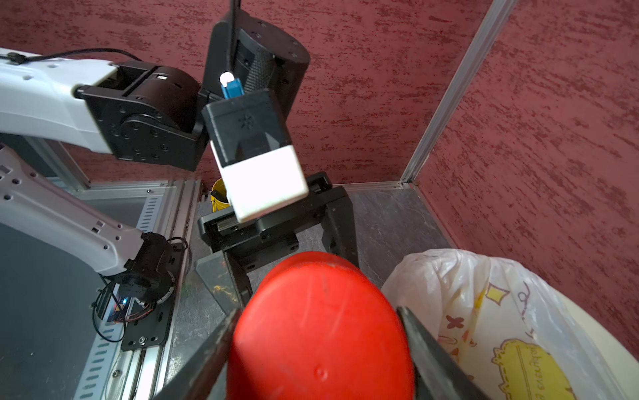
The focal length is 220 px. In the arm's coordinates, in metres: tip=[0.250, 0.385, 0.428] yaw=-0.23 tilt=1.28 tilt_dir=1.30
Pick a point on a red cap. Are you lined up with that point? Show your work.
Red cap: pixel (320, 343)
Where the gripper would land if it went straight down: (317, 324)
Error right in the image ~ -0.003 m
Error up in the image ~ -0.012 m
Image right, in the arm's axes = (cos(yaw), sin(yaw)) = (cos(-0.23), sin(-0.23)) = (0.974, -0.228)
Image up, in the arm's axes = (-sin(yaw), cos(yaw)) = (0.228, 0.974)
Move = error right * image right + error up * image up = -0.003 * (0.974, -0.228) + (-0.012) * (0.228, 0.974) = (-0.006, -0.011) m
Goal = tip + move = (0.250, 0.385) + (-0.006, -0.011) = (0.244, 0.374) m
Distance to move = sqrt((-0.006)**2 + (-0.011)**2) = 0.013 m
Lined up (within 0.02 m)? 0.013 < 0.02, so yes
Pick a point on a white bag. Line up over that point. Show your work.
White bag: pixel (498, 318)
Where the gripper would land if it went straight down: (317, 324)
Error right in the image ~ 0.236 m
Error up in the image ~ 0.066 m
Image right, in the arm's axes = (cos(yaw), sin(yaw)) = (cos(-0.23), sin(-0.23)) = (0.974, -0.228)
Image up, in the arm's axes = (-sin(yaw), cos(yaw)) = (0.228, 0.974)
Move = error right * image right + error up * image up = 0.236 * (0.974, -0.228) + 0.066 * (0.228, 0.974) = (0.245, 0.010) m
Goal = tip + move = (0.250, 0.385) + (0.245, 0.010) = (0.495, 0.395) m
Distance to move = sqrt(0.245**2 + 0.010**2) = 0.245 m
Lined up before the move (within 0.02 m)? 0.245 >= 0.02, so no
